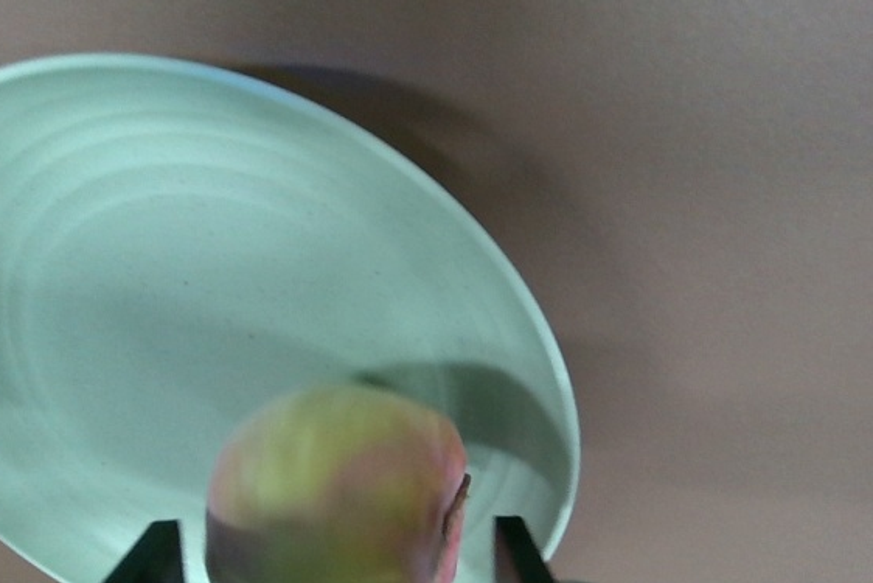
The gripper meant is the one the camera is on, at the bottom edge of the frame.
[request] Is the pale green plate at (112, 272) left or right of the gripper, and by how much? Reply in plain English.
[reply] Taken left-right from the claw, the pale green plate is located 72 mm left.
[request] Is the pale green plate beyond where the jaws end up after a 70 mm advance along their pointing direction? Answer yes or no.
[reply] no
[request] From where this photo was taken, how far away is the peach-like fruit? Reply in plain English.
[reply] The peach-like fruit has a depth from the camera of 134 mm.
[request] From the gripper's perspective, how far above or below its aim is the peach-like fruit? Reply in plain English.
[reply] The up/down move of the end effector in its own frame that lines it up with the peach-like fruit is 20 mm up.
